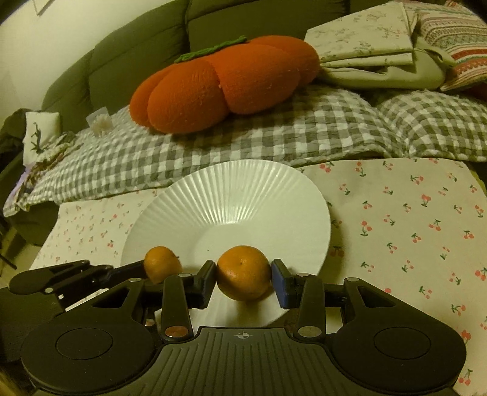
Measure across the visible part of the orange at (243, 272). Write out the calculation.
Actual size ≈ 3.5 cm
Edge pixels: (243, 245), (243, 300)
Size in the image = 300 - 245 = 55 px
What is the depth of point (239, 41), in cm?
31.5
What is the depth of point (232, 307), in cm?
16.4
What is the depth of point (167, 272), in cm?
15.7
